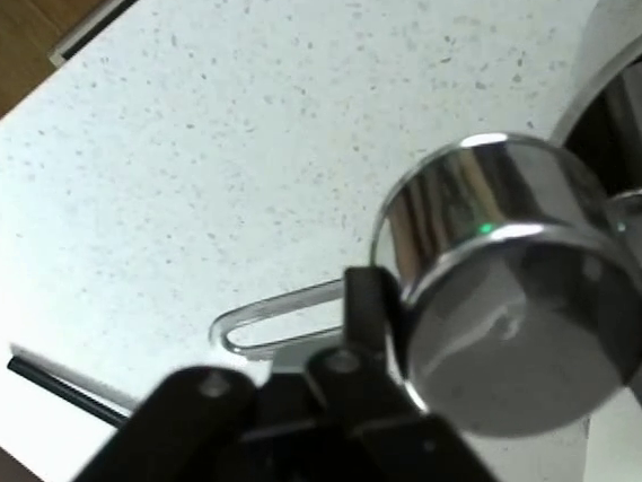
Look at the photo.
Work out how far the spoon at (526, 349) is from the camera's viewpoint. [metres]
That's 0.153 metres.
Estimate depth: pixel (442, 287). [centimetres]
The depth is 14.8 centimetres.
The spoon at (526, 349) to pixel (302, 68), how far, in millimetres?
Roughly 244 millimetres in a straight line.
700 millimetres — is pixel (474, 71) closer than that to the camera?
yep
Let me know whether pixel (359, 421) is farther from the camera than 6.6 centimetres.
yep
